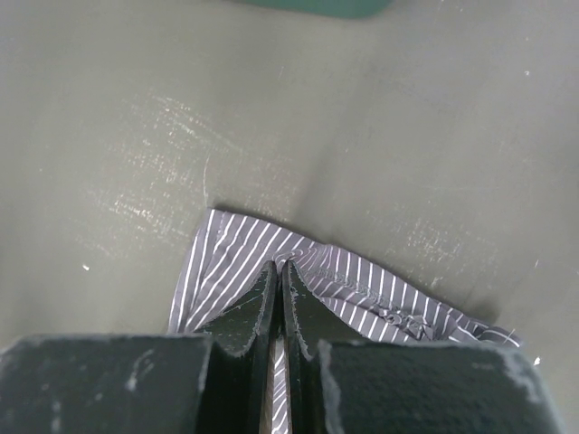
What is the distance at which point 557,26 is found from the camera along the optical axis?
6.55 inches

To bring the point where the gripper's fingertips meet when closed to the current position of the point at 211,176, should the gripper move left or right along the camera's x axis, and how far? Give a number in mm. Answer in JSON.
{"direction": "left", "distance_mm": 41}

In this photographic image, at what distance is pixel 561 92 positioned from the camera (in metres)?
0.172

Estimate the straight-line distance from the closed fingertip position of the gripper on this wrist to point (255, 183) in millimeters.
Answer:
67

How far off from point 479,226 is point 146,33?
20.9 cm

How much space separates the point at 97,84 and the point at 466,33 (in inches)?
7.81

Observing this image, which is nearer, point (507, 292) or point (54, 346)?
point (54, 346)

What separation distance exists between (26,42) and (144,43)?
0.229 feet

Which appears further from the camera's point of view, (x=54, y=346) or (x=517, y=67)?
(x=517, y=67)

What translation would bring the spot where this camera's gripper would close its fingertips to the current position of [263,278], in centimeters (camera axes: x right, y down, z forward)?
(-0.5, -0.1, -3.0)

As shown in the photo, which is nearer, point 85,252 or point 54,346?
point 54,346

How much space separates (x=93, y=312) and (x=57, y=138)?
111 millimetres

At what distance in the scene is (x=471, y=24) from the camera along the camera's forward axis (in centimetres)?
17.1

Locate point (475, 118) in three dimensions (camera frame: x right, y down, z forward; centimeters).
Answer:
(9.5, -5.2, 17.9)

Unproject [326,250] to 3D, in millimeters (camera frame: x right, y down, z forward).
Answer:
(21, 17, 203)

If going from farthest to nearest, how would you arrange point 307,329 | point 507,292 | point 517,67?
1. point 507,292
2. point 517,67
3. point 307,329

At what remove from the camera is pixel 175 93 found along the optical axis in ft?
0.640

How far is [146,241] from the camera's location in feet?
0.707

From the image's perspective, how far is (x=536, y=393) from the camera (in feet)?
0.104

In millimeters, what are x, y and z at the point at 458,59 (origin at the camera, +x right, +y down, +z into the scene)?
(84, -80, 175)

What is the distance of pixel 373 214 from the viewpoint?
0.642 ft

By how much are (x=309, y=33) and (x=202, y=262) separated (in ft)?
0.461

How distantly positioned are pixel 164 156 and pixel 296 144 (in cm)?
7.7

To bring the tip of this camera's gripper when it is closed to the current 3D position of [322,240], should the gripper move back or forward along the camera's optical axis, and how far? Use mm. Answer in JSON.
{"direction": "forward", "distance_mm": 53}

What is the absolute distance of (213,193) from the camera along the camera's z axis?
20.5 cm

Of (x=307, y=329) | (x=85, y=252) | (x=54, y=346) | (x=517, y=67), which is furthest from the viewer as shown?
(x=85, y=252)

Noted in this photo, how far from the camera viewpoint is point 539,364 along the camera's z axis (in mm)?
201
